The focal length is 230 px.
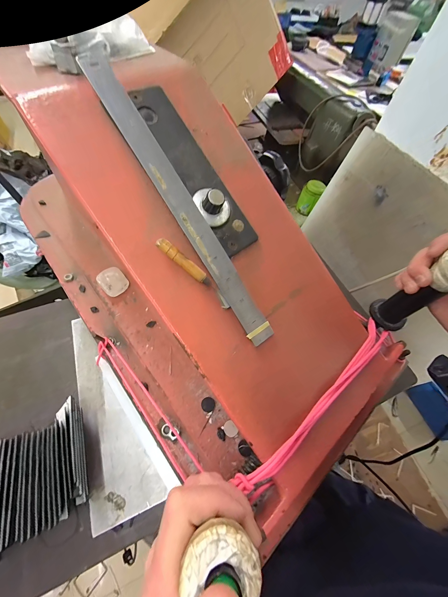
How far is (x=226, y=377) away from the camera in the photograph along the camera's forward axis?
225 millimetres

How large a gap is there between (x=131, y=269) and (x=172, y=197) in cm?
8.3

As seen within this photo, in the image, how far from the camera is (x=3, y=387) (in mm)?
426

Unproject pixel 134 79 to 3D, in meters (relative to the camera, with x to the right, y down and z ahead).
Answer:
(-0.098, -0.240, 0.250)

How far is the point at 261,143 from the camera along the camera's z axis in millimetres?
1365

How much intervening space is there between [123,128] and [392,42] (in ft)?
8.54

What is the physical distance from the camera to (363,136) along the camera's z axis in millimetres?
613

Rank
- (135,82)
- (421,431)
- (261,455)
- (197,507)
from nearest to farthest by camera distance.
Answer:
(197,507), (261,455), (135,82), (421,431)

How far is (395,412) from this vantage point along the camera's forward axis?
56.09 inches

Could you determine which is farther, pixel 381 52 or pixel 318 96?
pixel 381 52

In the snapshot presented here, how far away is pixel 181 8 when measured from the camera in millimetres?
733

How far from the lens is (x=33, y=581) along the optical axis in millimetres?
286

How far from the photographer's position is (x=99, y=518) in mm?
296

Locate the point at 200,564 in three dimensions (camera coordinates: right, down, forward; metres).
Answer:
(-0.011, 0.128, 0.110)

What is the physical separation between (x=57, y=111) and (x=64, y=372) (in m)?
0.39

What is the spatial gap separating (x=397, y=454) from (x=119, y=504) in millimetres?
1385

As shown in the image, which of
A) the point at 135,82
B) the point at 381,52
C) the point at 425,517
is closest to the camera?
the point at 135,82

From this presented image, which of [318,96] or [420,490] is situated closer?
[318,96]

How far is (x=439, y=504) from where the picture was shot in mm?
1097

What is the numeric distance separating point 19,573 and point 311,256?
1.780 ft

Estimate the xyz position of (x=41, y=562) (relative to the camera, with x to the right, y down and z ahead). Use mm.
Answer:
(-237, 342, 296)

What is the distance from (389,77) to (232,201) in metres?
2.69
